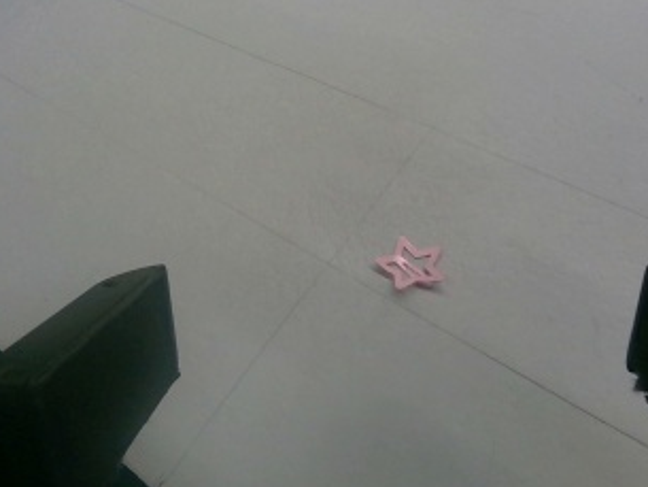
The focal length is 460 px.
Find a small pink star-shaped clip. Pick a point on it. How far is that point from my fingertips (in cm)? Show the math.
Where the fingertips would meet: at (394, 279), depth ≈ 11.2 cm
Small pink star-shaped clip: at (411, 275), depth ≈ 20.0 cm
Ahead = object depth - fingertip depth = 20.0 - 11.2 = 8.8 cm
Right of the fingertips ≈ 1.4 cm
Down from the fingertips ≈ 0.3 cm
Straight-line distance = √(ahead² + right² + down²) = √(8.8² + 1.4² + 0.3²) = 8.9 cm
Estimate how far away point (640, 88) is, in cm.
24.3
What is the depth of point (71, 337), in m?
0.065
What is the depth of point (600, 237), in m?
0.203
